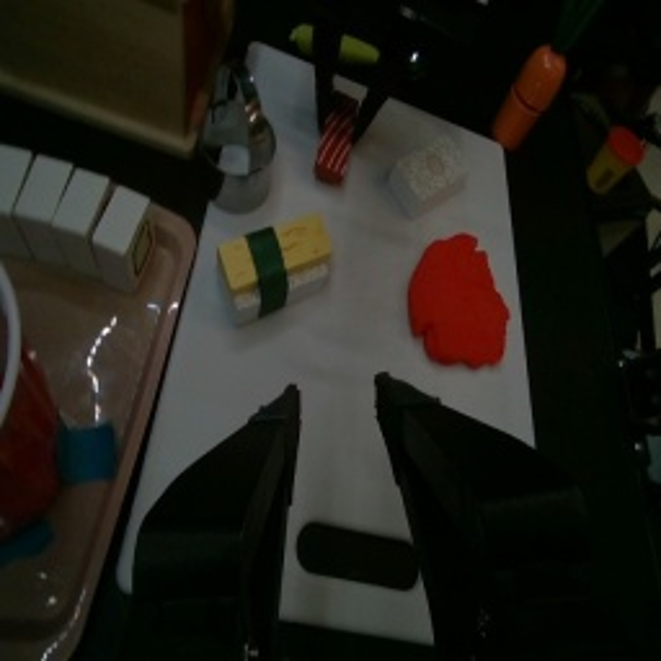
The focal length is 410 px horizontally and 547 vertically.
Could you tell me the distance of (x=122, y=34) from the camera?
0.837 ft

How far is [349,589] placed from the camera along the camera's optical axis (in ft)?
0.771

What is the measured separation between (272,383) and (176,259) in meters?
0.091

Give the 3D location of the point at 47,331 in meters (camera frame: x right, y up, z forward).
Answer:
(-0.169, 0.001, 0.239)

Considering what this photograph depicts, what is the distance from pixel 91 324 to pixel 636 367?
0.420 m

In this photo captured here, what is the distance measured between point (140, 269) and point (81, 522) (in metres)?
0.117

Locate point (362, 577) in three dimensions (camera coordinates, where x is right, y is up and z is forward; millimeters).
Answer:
(19, -108, 239)

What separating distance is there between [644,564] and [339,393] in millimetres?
245

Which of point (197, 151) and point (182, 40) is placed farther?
point (197, 151)

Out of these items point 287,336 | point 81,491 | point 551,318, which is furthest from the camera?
point 551,318

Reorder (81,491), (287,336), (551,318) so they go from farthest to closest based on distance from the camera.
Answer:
(551,318) > (287,336) > (81,491)

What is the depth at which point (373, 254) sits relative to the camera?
0.319m

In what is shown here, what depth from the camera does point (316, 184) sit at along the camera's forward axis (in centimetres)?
32.8

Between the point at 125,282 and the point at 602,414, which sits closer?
the point at 125,282

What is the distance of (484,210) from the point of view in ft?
1.214

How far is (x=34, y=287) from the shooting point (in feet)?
0.804

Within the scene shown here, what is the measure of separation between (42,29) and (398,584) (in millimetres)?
346

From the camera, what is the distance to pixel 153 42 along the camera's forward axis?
0.842ft

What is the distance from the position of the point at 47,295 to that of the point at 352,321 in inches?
7.70

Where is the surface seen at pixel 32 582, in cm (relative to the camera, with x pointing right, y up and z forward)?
(-14.6, -9.1, 19.6)

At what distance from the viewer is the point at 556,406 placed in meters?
0.320

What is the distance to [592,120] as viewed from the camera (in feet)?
2.873

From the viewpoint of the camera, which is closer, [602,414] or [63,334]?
[63,334]
